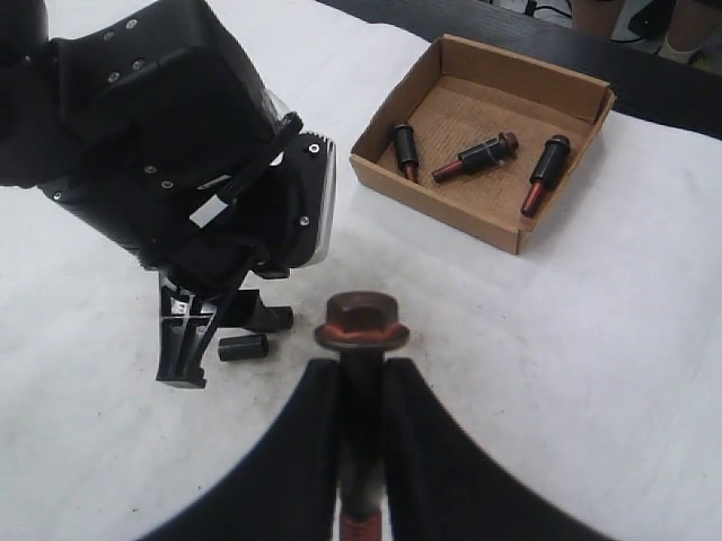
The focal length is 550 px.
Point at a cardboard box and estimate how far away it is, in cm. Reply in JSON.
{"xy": [564, 96], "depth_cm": 46.5}
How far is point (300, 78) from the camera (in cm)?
55.7
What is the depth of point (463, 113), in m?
0.498
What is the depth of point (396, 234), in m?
0.454
